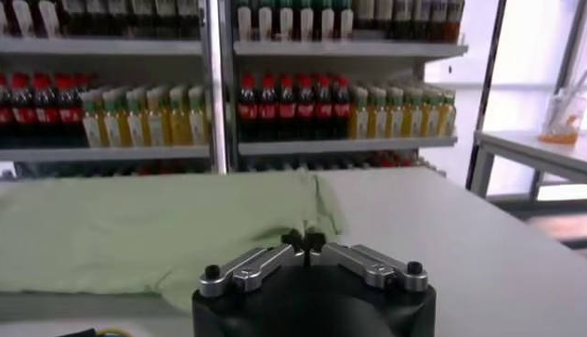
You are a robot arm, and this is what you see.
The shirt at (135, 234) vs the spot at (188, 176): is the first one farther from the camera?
nope
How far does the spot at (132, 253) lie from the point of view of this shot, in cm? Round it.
around 37 cm
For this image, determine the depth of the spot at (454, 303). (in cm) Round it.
around 30 cm
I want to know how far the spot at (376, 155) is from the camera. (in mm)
around 1422 mm
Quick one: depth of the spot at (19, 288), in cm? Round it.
around 32 cm
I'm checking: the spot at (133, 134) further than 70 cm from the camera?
yep
